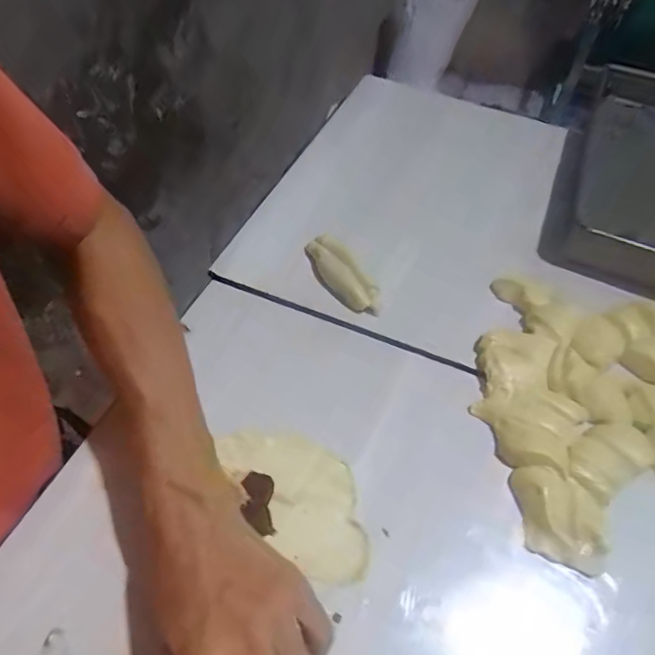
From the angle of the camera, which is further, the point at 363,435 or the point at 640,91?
the point at 363,435

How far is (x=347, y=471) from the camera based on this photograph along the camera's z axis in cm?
37.4

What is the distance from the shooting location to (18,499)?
33.2 cm

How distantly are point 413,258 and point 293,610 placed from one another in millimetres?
328

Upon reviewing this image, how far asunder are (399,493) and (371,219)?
274 millimetres

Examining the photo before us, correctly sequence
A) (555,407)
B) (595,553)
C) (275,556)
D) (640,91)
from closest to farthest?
(640,91)
(275,556)
(595,553)
(555,407)

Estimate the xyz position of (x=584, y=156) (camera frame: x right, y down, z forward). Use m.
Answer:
(0.217, -0.144, 0.410)

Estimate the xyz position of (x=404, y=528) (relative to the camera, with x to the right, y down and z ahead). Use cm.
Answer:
(7.7, 20.1, 48.5)

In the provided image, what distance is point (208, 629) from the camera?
9.82 inches

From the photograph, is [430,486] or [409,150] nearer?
[409,150]

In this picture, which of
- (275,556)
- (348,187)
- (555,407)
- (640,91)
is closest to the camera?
(640,91)

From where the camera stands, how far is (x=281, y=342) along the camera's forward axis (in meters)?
0.493

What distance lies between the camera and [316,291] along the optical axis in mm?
574

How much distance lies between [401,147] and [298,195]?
0.513 ft

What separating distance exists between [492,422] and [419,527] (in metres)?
0.149

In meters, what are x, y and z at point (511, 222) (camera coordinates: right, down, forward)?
(0.203, -0.115, 0.535)

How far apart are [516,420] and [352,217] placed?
0.246 meters

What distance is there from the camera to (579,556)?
0.343m

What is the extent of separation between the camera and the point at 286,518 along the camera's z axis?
0.353 metres

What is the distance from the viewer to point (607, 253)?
0.510 metres

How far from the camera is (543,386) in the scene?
0.430 meters

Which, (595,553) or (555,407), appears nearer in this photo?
(595,553)

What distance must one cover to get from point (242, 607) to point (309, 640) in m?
0.043
